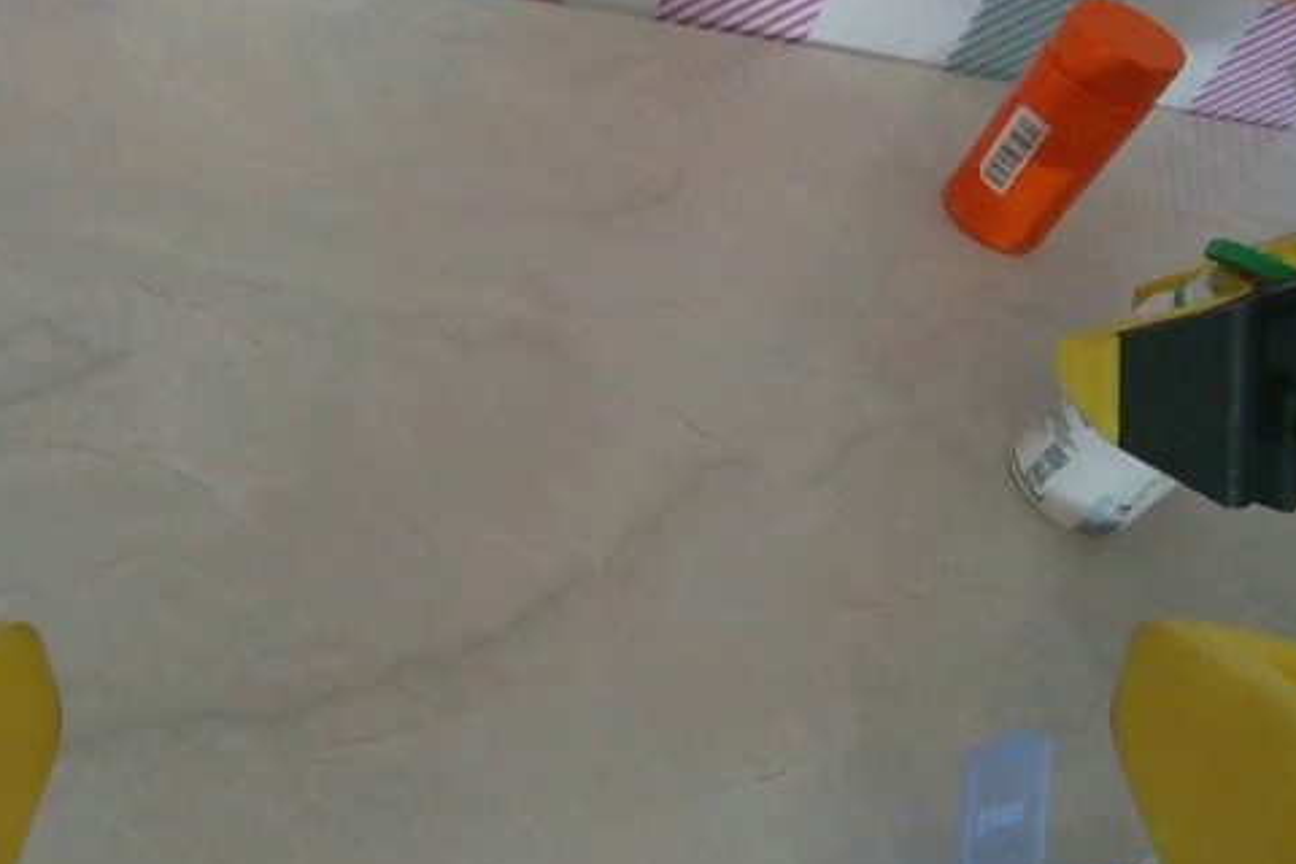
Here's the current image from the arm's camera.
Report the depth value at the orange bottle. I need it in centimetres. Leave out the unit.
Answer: 42.2
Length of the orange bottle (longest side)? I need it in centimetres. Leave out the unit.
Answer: 11.7
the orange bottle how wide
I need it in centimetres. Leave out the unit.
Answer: 4.9
